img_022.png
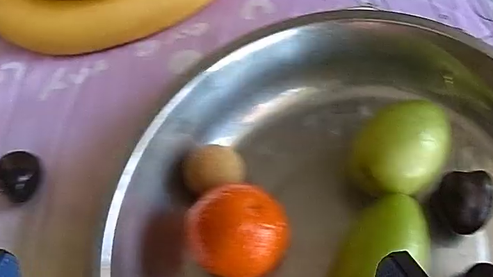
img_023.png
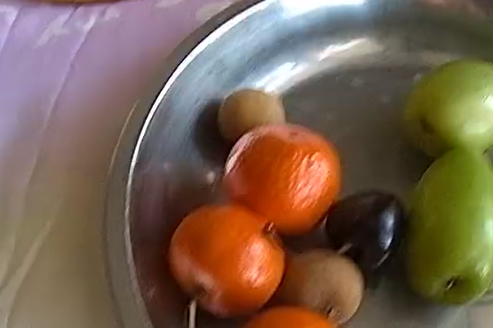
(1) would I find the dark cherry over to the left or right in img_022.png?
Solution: left
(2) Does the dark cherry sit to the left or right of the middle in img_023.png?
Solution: right
